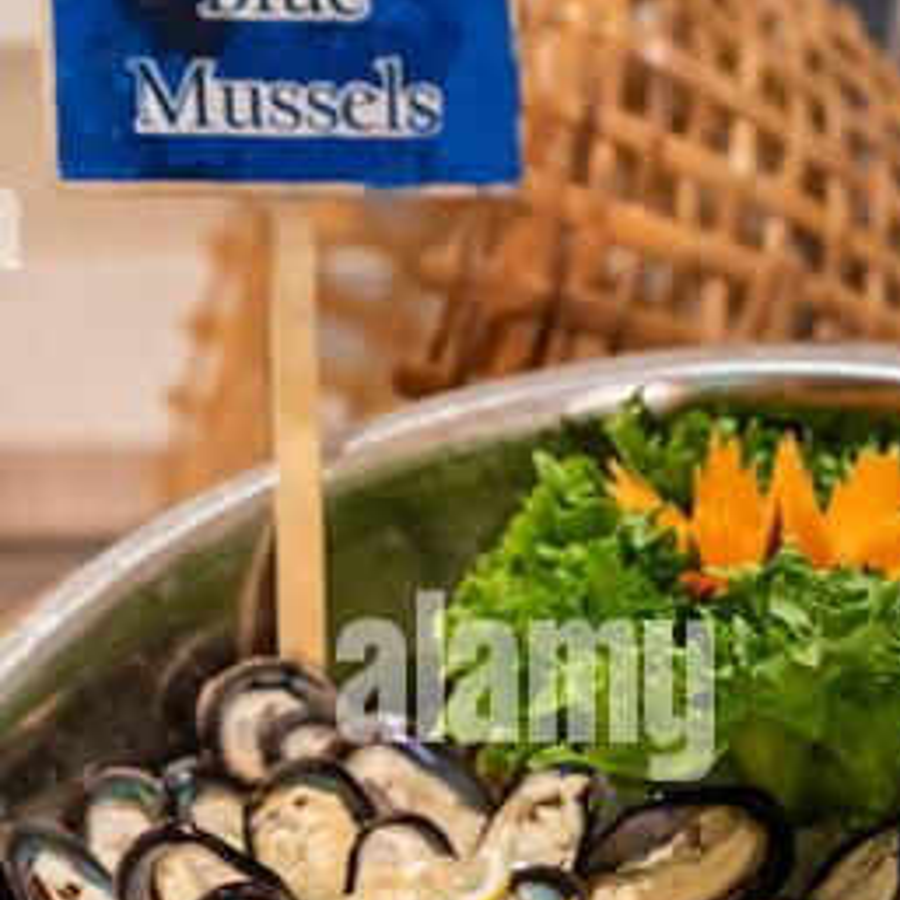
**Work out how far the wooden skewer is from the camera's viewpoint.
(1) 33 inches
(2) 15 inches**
1

